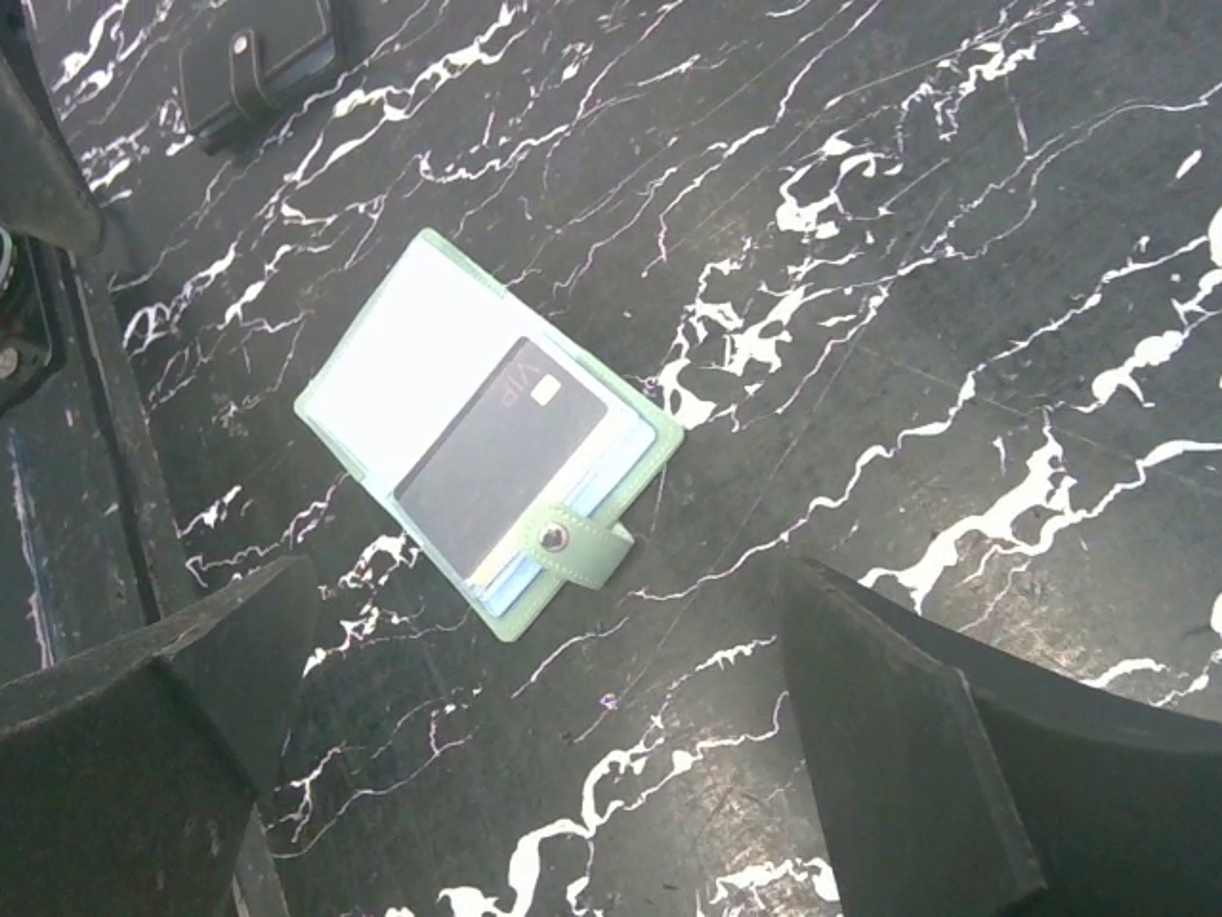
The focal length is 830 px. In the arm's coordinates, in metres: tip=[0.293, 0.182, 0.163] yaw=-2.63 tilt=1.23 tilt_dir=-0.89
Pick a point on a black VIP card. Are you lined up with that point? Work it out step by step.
Black VIP card: at (531, 415)
Spot straight below the gripper: (729, 647)
Error right in the image ≈ -0.067 m
Error up in the image ≈ 0.091 m
Image right, in the arm's axes = (cos(yaw), sin(yaw)) = (cos(-2.63), sin(-2.63)) = (-0.872, -0.490)
Image up, in the arm's axes = (-sin(yaw), cos(yaw)) = (0.490, -0.872)
Move = error right · image right + error up · image up = -0.067 · (-0.872, -0.490) + 0.091 · (0.490, -0.872) = (0.103, -0.047) m
Target = tip + move = (0.293, 0.182) + (0.103, -0.047) = (0.396, 0.135) m
Distance to move = √(0.103² + (-0.047)²) = 0.113 m
Lined up (within 0.02 m)? 0.113 ≥ 0.02, so no
